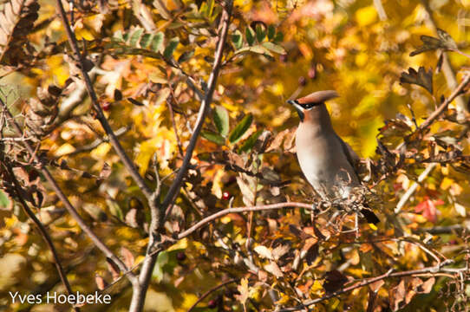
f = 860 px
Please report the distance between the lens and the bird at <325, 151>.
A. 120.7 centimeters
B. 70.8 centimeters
A
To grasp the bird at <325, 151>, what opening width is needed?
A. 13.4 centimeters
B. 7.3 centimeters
B
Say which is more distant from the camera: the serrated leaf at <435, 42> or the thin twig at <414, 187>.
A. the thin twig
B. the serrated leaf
A
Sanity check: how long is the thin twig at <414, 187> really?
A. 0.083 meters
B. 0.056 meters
A
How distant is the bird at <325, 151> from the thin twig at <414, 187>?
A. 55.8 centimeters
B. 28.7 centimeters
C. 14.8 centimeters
C
